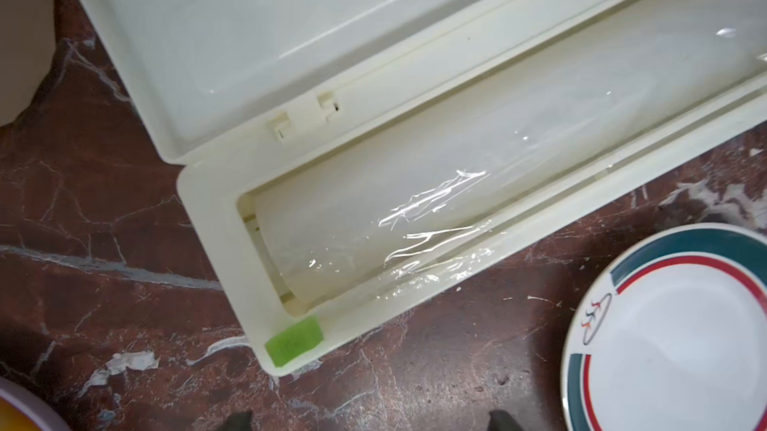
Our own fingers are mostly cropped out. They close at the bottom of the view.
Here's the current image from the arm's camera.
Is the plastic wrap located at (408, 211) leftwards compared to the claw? No
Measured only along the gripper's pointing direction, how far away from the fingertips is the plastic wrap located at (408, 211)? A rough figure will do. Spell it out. Seventy-one millimetres
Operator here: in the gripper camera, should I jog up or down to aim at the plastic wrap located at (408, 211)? Up
